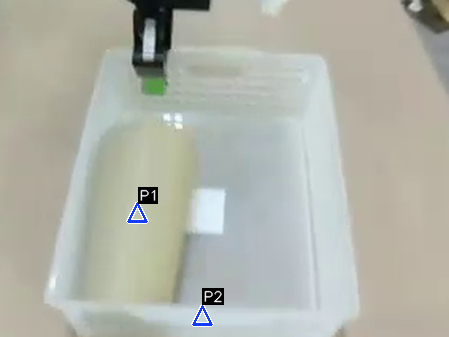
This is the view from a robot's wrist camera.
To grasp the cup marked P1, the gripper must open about 7 centimetres.
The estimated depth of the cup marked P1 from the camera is 42 centimetres.
